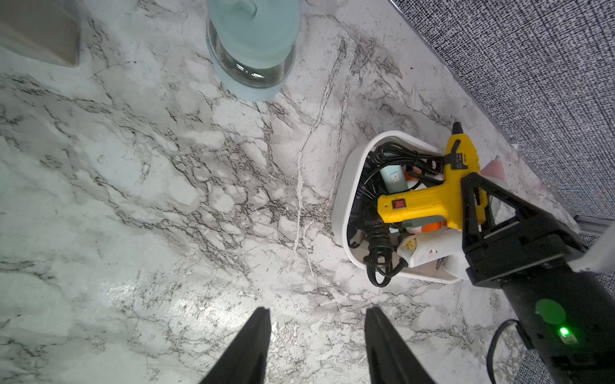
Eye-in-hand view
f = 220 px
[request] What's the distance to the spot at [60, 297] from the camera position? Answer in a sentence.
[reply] It's about 21.9 cm away.
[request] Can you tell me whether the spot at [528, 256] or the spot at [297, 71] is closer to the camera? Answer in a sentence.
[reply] The spot at [528, 256] is nearer.
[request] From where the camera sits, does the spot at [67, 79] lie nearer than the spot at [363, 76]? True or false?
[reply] True
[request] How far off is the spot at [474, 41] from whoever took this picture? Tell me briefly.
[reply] Maybe 32.0 cm.
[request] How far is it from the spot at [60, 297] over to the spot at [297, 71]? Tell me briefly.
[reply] Roughly 34.5 cm.
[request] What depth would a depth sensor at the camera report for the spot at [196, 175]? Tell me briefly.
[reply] 24.7 cm.
